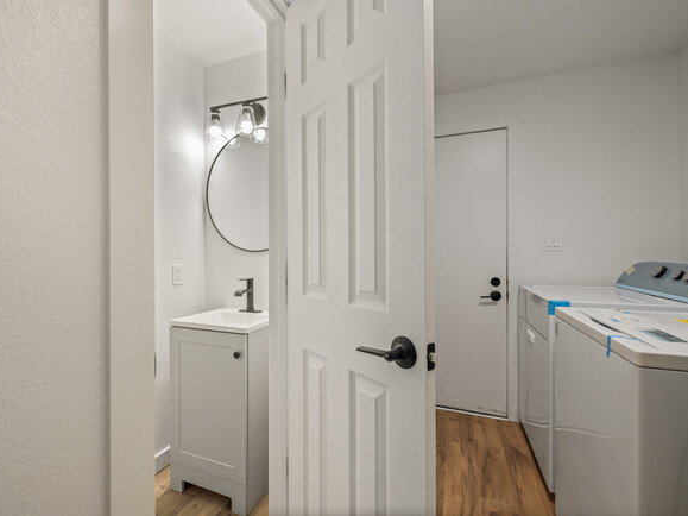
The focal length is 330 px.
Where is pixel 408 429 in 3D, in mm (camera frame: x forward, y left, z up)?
(772, -147, -399)

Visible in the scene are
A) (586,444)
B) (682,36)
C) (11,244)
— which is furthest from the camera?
(682,36)

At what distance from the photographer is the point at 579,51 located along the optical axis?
212cm

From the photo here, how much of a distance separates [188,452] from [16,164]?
63.7 inches

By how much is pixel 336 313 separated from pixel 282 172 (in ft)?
1.97

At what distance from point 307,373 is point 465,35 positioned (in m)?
2.05

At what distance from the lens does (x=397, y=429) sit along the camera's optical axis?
792 millimetres

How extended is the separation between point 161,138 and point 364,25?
145cm

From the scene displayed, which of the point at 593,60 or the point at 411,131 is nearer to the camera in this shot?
the point at 411,131

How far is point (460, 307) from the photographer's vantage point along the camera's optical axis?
8.66 ft

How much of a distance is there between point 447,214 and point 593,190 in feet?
3.13

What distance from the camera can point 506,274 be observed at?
2.51 m

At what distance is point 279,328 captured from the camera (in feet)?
4.13

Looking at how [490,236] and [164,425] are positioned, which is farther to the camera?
[490,236]

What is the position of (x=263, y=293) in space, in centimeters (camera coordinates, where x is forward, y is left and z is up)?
(198, 49, -21)

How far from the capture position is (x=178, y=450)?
1642 millimetres

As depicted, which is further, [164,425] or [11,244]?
[164,425]

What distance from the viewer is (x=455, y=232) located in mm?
2647

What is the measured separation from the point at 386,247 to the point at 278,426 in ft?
2.86

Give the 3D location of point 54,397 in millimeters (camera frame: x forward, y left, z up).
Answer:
(524, 479, -230)

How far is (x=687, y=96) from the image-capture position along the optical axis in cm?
207

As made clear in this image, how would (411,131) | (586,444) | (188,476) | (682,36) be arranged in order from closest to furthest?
(411,131), (586,444), (188,476), (682,36)

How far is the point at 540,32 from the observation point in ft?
6.35
